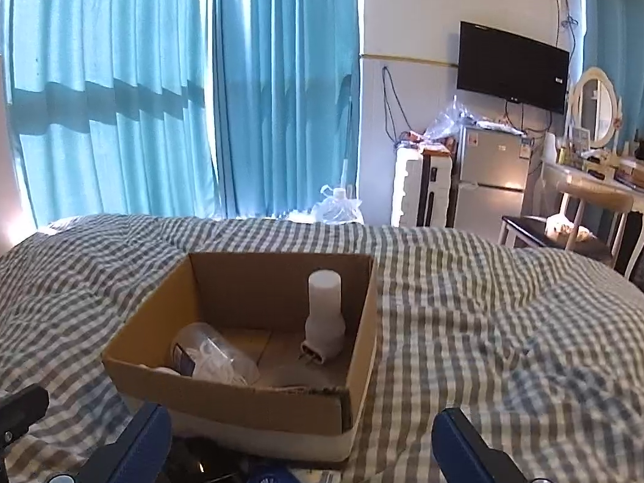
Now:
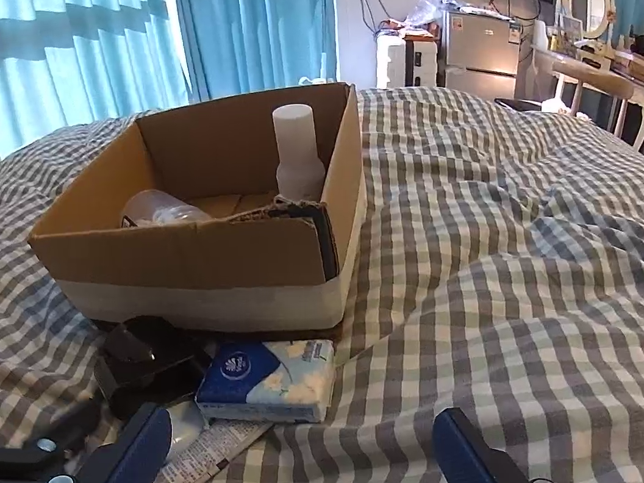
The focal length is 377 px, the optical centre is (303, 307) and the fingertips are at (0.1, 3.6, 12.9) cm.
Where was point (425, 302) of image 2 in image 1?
[413, 446]
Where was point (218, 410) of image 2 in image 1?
out of view
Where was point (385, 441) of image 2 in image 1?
out of view
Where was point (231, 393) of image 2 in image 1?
out of view
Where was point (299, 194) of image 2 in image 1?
[323, 345]
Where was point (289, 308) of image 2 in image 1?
[311, 447]
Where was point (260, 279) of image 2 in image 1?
[294, 428]
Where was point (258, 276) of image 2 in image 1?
[293, 426]
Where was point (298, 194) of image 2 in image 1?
[322, 345]
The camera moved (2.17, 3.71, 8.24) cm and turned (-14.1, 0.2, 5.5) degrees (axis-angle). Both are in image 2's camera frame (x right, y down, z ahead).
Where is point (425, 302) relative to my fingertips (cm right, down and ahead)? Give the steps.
Match in image 1: (413, 446)
Lens distortion: too large to triangulate
Depth by eye ≈ 24.1 cm
Right of the camera ≈ 8.1 cm
Down from the camera ≈ -0.3 cm
Offset = (right, down, depth) - fingertips = (8.1, -0.3, 24.1) - (0.1, 3.6, 12.9) = (8.0, -3.9, 11.2) cm
If I closed now, would that point be between the fingertips? no
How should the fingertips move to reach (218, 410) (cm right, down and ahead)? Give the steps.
Match in image 1: out of view, so can't triangulate
Depth by eye ≈ 20.5 cm
Right of the camera ≈ -4.9 cm
Down from the camera ≈ 5.9 cm
Offset = (right, down, depth) - fingertips = (-4.9, 5.9, 20.5) - (0.1, 3.6, 12.9) = (-5.0, 2.3, 7.6) cm
If I closed now, would that point be between the fingertips? no
